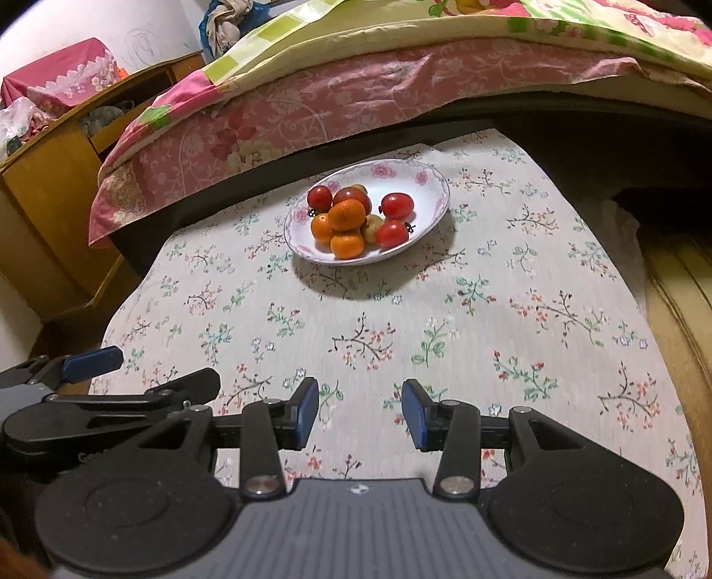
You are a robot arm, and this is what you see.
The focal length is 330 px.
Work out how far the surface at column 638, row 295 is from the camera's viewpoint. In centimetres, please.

Roughly 48.4 centimetres.

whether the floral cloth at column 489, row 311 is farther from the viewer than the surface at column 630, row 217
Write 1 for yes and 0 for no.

0

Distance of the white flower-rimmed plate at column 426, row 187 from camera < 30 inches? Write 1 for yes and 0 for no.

1

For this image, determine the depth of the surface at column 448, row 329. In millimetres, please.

Roughly 257 millimetres.

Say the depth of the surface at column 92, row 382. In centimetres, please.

Roughly 35.0 centimetres.

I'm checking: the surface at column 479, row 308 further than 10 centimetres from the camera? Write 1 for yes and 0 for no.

1

